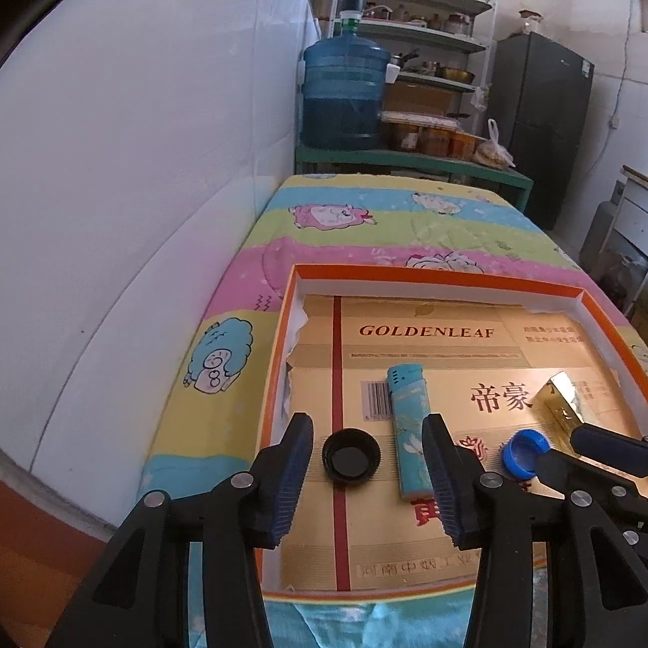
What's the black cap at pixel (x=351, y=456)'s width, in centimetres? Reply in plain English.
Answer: The real width of the black cap at pixel (x=351, y=456) is roughly 3.1 cm.
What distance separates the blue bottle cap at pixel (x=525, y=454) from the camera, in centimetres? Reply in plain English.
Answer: From where the picture was taken, the blue bottle cap at pixel (x=525, y=454) is about 16.3 cm away.
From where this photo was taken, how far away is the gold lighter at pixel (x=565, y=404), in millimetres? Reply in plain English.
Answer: The camera is separated from the gold lighter at pixel (x=565, y=404) by 179 mm.
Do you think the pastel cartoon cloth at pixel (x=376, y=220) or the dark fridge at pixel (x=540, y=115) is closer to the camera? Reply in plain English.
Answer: When the pastel cartoon cloth at pixel (x=376, y=220) and the dark fridge at pixel (x=540, y=115) are compared by distance to the camera, the closer is the pastel cartoon cloth.
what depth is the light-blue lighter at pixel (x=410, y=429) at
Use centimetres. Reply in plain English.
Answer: The range from the camera to the light-blue lighter at pixel (x=410, y=429) is 16.3 cm.
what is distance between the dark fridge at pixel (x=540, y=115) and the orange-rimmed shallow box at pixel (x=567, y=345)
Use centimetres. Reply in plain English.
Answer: The distance separating the dark fridge at pixel (x=540, y=115) and the orange-rimmed shallow box at pixel (x=567, y=345) is roughly 202.2 cm.
